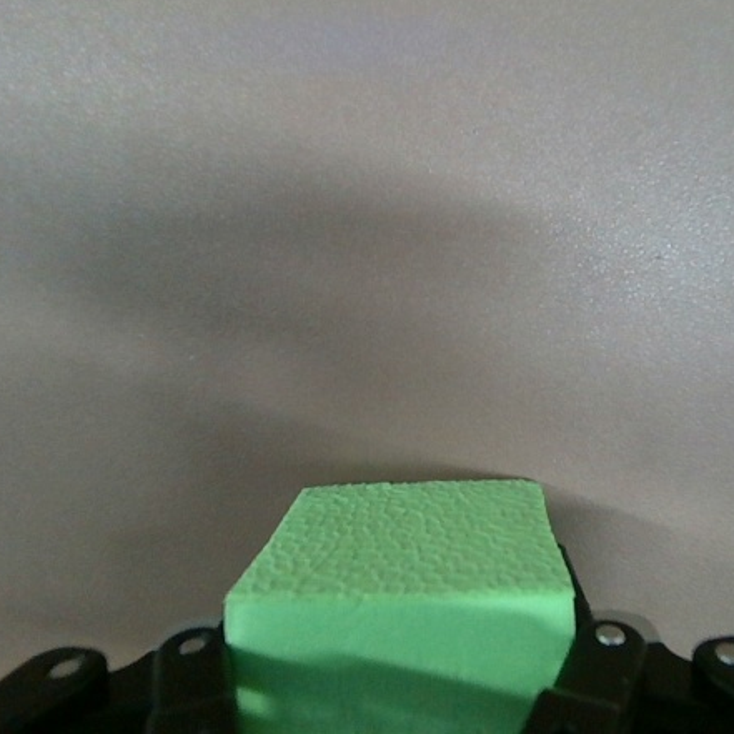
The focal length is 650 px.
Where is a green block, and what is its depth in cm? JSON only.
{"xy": [400, 608], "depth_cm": 10.6}
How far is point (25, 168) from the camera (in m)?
0.155
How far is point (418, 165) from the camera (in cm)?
15.3
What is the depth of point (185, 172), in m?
0.154
